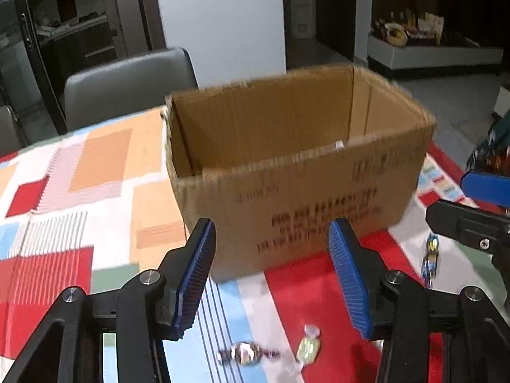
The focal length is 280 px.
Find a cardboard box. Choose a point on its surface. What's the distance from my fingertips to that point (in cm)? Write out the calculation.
Where the fingertips would meet: at (271, 226), depth ≈ 13.1 cm
Cardboard box: at (254, 153), depth ≈ 35.9 cm
Forward = object depth − fingertip depth = 35.9 − 13.1 = 22.8 cm
Right of the fingertips ≈ -2.3 cm
Down from the fingertips ≈ -3.5 cm
Total distance = √(forward² + right² + down²) = √(22.8² + (-2.3)² + (-3.5)²) = 23.2 cm
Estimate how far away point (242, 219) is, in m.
0.212
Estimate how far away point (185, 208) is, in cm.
18.9
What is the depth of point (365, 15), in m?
2.275
